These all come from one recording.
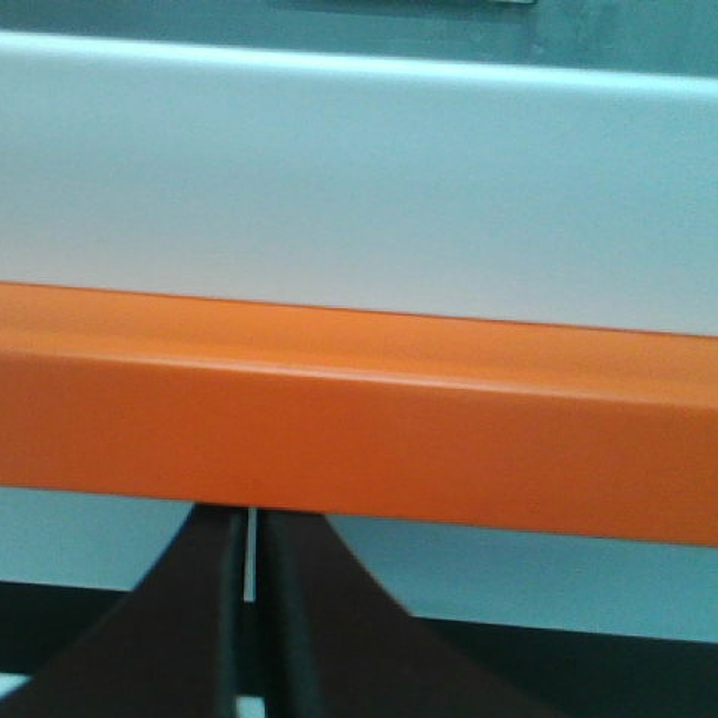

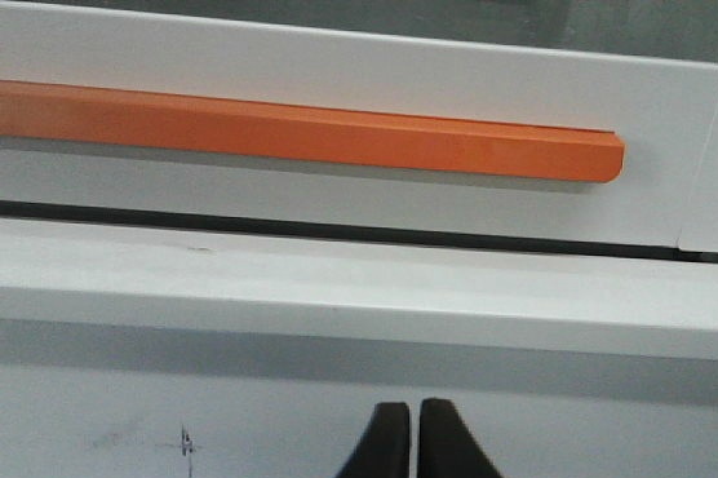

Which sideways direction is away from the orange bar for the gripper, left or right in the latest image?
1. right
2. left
1
